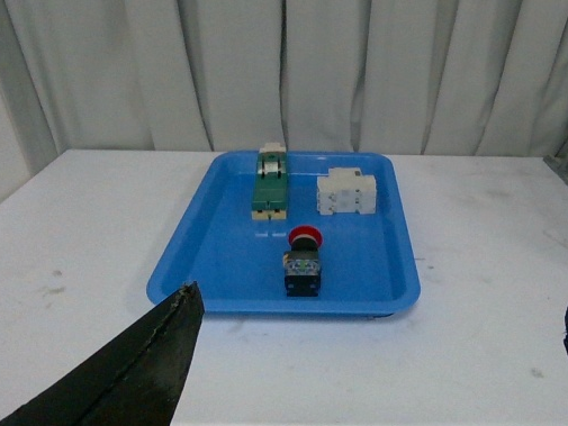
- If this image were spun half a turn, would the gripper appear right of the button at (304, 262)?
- No
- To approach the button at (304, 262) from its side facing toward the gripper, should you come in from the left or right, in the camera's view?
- Right
